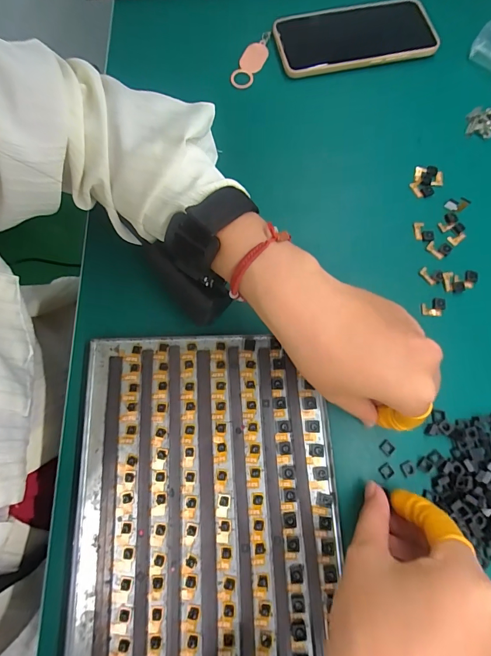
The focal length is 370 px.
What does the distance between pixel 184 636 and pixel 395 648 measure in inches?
5.51

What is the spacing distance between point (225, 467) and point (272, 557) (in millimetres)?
64

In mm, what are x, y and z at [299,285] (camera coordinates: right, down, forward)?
(30, -26, 214)

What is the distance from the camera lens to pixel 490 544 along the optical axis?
0.914 ft

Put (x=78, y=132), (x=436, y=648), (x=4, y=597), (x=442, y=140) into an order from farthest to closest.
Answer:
(x=442, y=140), (x=4, y=597), (x=78, y=132), (x=436, y=648)

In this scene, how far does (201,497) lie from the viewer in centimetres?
27.7

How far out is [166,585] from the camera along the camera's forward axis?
264mm

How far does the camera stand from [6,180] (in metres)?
0.202

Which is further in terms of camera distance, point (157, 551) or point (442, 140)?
point (442, 140)

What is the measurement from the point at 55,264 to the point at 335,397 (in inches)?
18.92

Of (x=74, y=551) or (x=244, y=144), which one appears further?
(x=244, y=144)

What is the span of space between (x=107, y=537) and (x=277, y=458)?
129 millimetres

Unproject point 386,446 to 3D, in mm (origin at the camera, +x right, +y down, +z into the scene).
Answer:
(102, 85, 292)

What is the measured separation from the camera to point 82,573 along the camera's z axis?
10.29 inches

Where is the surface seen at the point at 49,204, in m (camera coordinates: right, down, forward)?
(-0.135, -0.086, 0.239)

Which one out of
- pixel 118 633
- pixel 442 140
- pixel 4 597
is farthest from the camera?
pixel 442 140

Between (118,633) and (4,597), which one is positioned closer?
(118,633)

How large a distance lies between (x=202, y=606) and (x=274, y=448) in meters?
0.109

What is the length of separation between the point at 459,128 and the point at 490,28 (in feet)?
0.438

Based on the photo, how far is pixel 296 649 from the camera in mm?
260

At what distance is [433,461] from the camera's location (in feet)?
0.953

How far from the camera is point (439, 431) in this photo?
0.293 metres

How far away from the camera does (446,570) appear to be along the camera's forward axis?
200mm
